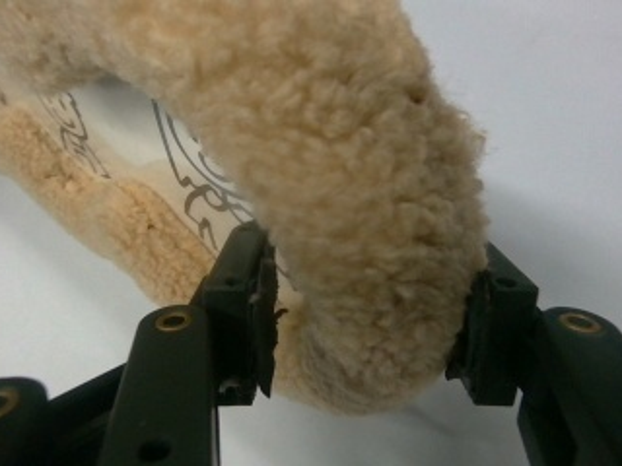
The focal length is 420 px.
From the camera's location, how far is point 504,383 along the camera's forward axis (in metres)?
0.076

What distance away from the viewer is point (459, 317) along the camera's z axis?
0.267 feet

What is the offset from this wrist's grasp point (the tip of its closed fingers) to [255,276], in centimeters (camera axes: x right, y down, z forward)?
(-1.8, 0.2, -3.4)

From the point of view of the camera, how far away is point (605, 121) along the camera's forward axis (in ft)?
0.565

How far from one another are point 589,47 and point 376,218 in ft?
0.616

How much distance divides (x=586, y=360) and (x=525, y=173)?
123 mm

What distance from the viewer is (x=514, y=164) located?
0.171m

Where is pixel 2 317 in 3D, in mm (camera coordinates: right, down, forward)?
(-136, 37, 184)

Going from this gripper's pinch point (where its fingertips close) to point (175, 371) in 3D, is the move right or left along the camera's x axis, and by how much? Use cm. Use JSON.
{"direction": "left", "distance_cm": 2.7}

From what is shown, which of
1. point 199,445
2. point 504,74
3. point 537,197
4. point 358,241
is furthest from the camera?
point 504,74

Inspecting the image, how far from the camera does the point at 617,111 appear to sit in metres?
0.174

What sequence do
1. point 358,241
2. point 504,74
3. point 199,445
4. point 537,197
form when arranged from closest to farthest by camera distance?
point 199,445 → point 358,241 → point 537,197 → point 504,74

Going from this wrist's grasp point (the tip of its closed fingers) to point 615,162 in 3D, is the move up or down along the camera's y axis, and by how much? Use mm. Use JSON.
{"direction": "up", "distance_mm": 34}

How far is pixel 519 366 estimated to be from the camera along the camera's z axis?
75 mm

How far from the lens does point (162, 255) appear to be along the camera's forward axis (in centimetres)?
14.0

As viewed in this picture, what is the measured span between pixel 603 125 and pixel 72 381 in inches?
9.26

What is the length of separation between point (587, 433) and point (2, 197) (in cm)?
26.3

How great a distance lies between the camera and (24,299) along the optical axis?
186 mm

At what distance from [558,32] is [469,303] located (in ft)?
0.603

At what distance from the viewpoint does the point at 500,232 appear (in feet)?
0.519

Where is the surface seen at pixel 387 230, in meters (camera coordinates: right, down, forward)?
(0.013, 0.000, 0.071)

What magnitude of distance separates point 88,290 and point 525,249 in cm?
17.8

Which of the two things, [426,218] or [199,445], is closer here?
[199,445]

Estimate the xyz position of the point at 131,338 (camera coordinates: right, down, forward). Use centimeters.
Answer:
(-7.1, 4.2, 16.7)

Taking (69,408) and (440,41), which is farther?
(440,41)

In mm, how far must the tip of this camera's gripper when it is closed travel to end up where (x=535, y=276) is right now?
79

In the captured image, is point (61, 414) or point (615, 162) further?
point (615, 162)
